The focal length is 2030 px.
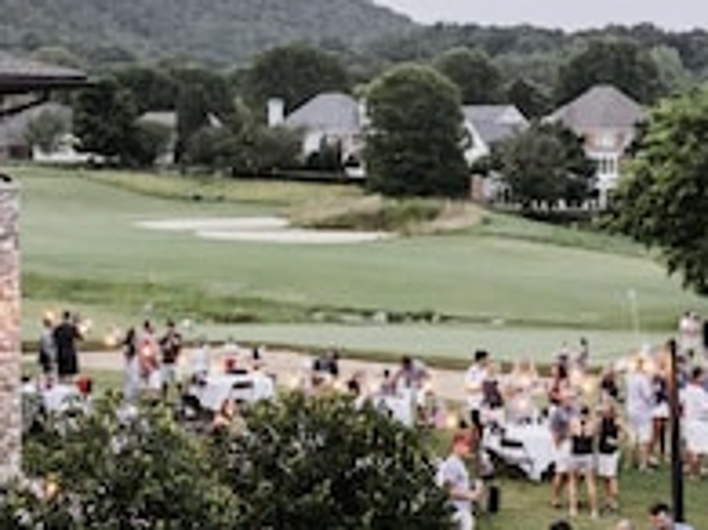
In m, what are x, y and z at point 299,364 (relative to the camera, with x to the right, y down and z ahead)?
(-1.13, 2.07, 42.12)

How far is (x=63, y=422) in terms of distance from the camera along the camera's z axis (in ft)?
53.6

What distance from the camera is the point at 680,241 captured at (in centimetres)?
6695

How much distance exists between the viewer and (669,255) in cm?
6733

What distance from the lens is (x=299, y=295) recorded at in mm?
64456

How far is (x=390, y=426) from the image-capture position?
16440 millimetres

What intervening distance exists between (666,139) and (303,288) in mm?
13589

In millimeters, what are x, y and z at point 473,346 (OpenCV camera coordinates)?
(2902, 1978, 49141)

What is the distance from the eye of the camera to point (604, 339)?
2086 inches

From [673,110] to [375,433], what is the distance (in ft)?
181

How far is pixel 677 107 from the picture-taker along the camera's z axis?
70.2 meters

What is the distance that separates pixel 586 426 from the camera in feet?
92.7

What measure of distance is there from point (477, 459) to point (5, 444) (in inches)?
267

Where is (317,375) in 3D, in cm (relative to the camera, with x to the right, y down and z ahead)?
(-61, 188, 3443)

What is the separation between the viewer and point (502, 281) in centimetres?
7144

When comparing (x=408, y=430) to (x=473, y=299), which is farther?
(x=473, y=299)

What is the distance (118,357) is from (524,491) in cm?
1748

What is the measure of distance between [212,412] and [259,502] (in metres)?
18.6

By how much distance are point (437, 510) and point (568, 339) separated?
35474mm
